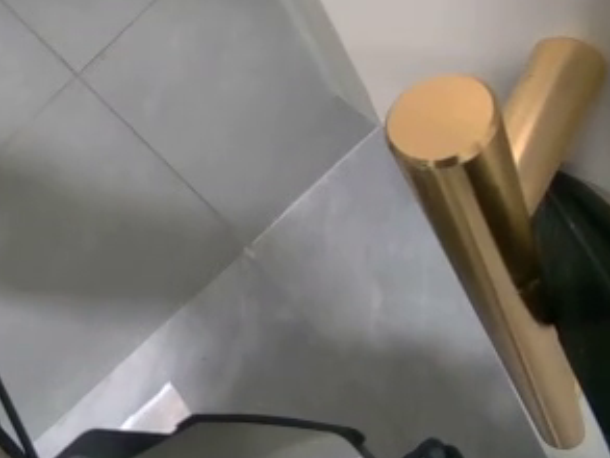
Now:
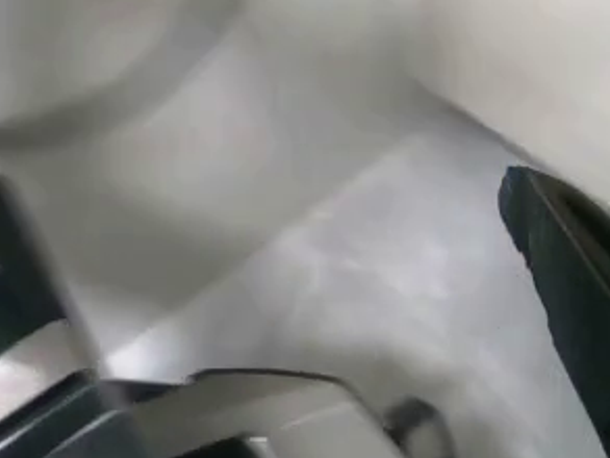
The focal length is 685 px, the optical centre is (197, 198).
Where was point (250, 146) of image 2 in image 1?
[164, 197]
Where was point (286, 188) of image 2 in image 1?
[220, 228]
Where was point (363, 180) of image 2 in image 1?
[313, 203]
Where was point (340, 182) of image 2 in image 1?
[286, 209]
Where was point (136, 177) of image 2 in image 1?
[32, 254]
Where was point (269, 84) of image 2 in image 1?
[168, 133]
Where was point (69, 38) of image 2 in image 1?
out of view
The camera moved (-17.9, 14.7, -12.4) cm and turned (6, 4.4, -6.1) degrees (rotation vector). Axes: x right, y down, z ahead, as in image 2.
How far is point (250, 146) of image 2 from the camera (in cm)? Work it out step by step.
Same point in image 1: (164, 197)
Lens distortion: small
Without the rotation = (164, 197) rotated by (-6, -4.4, 6.1) degrees = (107, 263)
Parallax in x = 107 - 250 = -143 px
Pixels from centre = 107 - 197 = -90 px
Depth = (focal length * move right - pixels from centre * move ahead) / parallax = (685 * (-17.9) - (-90) * (-12.4)) / (-143) = (-12261.5 - 1116) / (-143) = -13377.5 / (-143) = 93.5 cm
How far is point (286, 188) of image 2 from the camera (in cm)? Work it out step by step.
Same point in image 1: (220, 228)
Lens distortion: small
Without the rotation = (220, 228) rotated by (-6, -4.4, 6.1) degrees = (160, 300)
Parallax in x = 160 - 286 = -126 px
Pixels from centre = 160 - 197 = -37 px
Depth = (focal length * move right - pixels from centre * move ahead) / parallax = (685 * (-17.9) - (-37) * (-12.4)) / (-126) = (-12261.5 - 458.8) / (-126) = -12720.3 / (-126) = 101.0 cm
